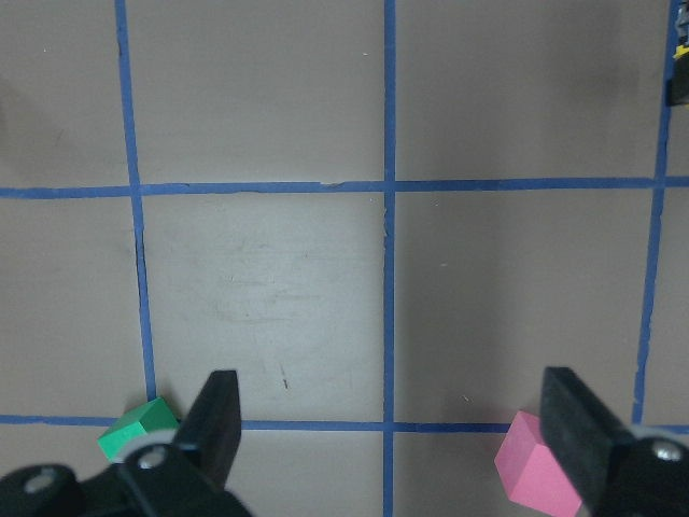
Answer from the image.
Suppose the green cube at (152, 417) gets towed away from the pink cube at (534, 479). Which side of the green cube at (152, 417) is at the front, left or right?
left

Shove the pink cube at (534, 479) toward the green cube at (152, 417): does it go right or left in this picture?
left

